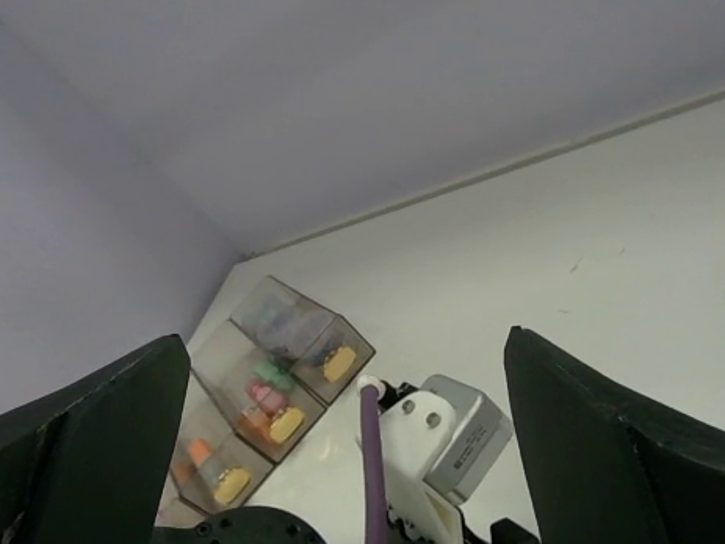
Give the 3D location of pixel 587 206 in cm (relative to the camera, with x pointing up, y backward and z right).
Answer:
(6.6, -61.8, 22.6)

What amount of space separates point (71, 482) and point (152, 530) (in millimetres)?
40

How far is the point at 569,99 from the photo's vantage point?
709 millimetres

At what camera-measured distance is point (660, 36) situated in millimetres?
623

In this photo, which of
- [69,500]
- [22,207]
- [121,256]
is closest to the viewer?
[69,500]

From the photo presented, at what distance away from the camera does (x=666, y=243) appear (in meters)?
0.525

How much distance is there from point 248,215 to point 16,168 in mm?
356

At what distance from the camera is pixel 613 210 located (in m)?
0.592

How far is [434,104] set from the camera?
0.773m

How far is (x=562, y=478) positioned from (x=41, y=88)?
997mm

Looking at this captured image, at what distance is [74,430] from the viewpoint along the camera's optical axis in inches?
3.64

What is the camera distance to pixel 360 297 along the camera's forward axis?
0.766 metres

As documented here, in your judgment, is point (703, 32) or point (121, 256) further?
point (121, 256)

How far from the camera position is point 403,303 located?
701 mm

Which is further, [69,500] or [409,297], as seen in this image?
[409,297]

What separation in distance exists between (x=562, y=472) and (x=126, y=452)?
0.255ft

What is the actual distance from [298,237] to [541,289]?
555 millimetres

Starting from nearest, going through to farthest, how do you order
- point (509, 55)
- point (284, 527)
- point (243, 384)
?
point (284, 527), point (509, 55), point (243, 384)

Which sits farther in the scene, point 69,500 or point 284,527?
point 284,527

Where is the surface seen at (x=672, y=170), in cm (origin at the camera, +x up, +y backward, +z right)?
(9.6, -58.1, 29.4)

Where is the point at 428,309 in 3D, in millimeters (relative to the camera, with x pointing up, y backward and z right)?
(-40, -665, 70)

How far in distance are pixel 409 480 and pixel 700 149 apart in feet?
1.610

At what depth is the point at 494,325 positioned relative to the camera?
1.921 feet
